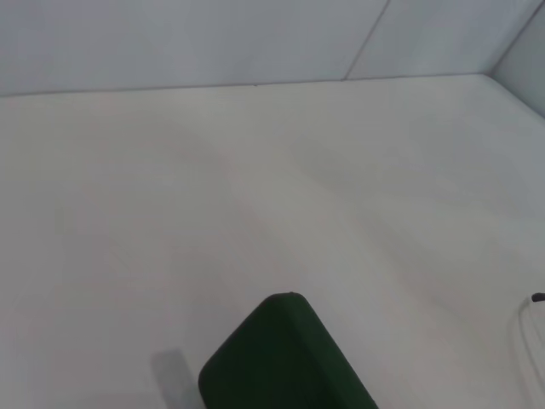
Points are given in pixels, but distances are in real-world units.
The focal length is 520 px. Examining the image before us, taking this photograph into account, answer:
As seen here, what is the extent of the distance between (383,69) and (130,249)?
0.43m

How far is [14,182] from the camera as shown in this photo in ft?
0.98

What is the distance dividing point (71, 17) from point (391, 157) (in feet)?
1.01

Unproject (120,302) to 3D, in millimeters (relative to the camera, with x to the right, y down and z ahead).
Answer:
(-76, 49, 270)

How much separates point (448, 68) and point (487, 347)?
0.47m

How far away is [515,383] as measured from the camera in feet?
1.13

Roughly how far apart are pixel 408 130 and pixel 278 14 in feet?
0.68

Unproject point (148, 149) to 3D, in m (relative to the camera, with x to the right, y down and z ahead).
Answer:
(-0.083, -0.040, 0.366)

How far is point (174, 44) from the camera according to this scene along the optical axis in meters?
0.40

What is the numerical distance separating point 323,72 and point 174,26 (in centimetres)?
20.9

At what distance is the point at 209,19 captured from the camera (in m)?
0.40

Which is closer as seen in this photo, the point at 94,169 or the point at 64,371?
the point at 64,371

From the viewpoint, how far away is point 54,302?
255 millimetres

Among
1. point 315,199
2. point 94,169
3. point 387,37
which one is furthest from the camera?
point 387,37

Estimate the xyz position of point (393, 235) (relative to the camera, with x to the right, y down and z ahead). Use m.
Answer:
(0.100, 0.023, 0.411)

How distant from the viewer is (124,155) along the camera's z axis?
1.154 ft

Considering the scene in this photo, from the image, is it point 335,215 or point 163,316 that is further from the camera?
point 335,215

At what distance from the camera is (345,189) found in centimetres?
43.1

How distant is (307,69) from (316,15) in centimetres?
6.4

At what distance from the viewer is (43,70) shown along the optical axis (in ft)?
1.14

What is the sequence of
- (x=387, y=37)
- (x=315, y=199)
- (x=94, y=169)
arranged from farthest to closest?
1. (x=387, y=37)
2. (x=315, y=199)
3. (x=94, y=169)

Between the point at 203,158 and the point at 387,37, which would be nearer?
the point at 203,158

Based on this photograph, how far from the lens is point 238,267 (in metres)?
0.32
